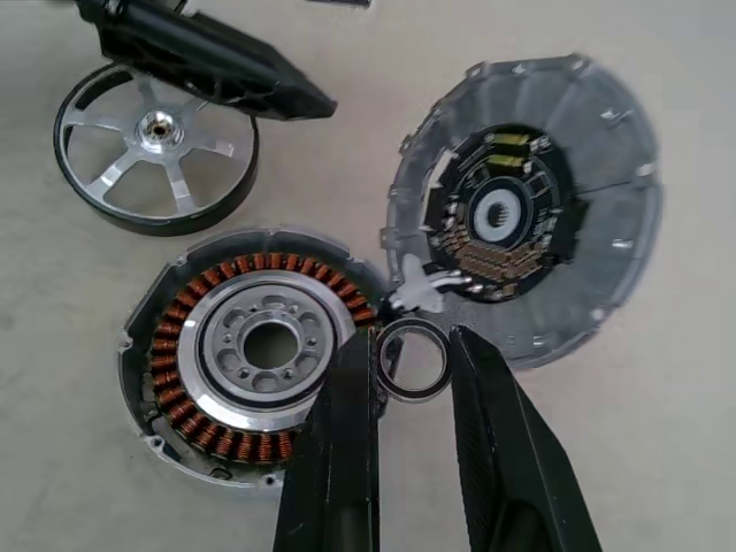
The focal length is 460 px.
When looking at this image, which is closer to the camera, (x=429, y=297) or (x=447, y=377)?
(x=447, y=377)

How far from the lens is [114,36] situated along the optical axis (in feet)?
0.500

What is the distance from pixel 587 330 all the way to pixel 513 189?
0.157 feet

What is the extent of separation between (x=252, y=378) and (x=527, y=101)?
117mm

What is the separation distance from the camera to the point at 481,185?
143mm

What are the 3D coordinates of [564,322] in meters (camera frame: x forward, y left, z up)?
(0.112, -0.050, -0.011)

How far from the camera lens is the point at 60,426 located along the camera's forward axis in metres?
0.151

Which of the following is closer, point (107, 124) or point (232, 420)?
point (232, 420)

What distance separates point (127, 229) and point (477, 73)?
0.501 feet

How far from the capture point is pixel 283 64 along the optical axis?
15.3 cm

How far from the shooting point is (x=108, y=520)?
13.8 centimetres

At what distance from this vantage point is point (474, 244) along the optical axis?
0.143 m

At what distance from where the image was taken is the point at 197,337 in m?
0.153

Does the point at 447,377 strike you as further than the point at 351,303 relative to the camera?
No

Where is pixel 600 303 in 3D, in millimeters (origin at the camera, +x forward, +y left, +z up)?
(105, -55, -6)

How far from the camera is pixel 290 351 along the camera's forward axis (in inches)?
6.27

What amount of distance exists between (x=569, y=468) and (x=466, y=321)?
0.074 metres

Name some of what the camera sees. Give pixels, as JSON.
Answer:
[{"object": "small dark ring", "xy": [412, 362]}]
